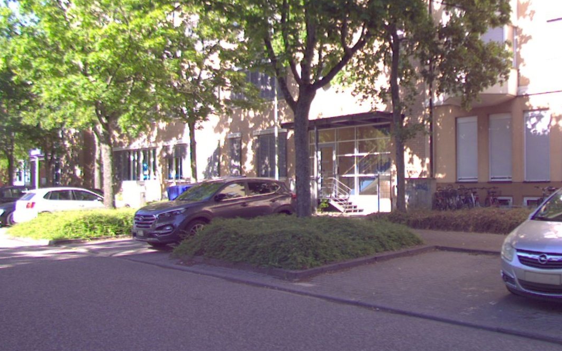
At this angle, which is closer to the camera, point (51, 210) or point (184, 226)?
point (184, 226)

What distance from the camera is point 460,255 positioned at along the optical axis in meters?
10.3

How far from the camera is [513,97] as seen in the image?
17394 mm

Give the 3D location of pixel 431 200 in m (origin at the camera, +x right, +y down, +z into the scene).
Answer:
(5.31, 0.87, 18.15)

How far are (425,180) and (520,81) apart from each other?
529 centimetres

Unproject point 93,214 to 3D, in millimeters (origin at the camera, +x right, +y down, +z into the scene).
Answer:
(-5592, 1154, 17112)

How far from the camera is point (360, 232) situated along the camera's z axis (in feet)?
34.7

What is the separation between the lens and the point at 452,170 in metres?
19.6

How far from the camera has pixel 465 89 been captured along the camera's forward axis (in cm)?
1448

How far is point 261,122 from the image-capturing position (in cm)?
2872

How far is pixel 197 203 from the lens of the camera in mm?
13023

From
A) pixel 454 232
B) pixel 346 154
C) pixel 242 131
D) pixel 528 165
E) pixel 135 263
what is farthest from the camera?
pixel 242 131

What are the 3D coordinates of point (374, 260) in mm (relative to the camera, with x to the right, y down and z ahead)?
(1753, 1538, 9725)

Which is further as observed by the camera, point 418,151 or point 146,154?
point 146,154

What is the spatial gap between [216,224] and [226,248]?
2.66 metres

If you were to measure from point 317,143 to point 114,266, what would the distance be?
1344cm

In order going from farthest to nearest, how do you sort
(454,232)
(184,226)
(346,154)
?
(346,154), (454,232), (184,226)

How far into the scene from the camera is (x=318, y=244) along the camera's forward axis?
9349 millimetres

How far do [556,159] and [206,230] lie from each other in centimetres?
1195

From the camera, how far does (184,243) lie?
12333 mm

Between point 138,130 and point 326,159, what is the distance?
977 cm

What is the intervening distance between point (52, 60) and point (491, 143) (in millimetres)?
15106

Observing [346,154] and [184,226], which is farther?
[346,154]
